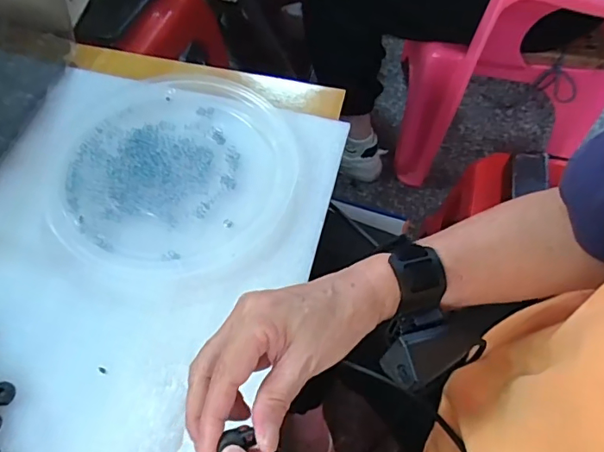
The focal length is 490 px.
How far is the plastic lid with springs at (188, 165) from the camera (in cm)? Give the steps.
Edge pixels: (63, 176), (296, 176)
True size ≈ 24.2 cm
Apparent size = 296 - 63 = 233 px
Depth = focal length * true size / apparent size = 490 * 24.2 / 233 = 50.9 cm
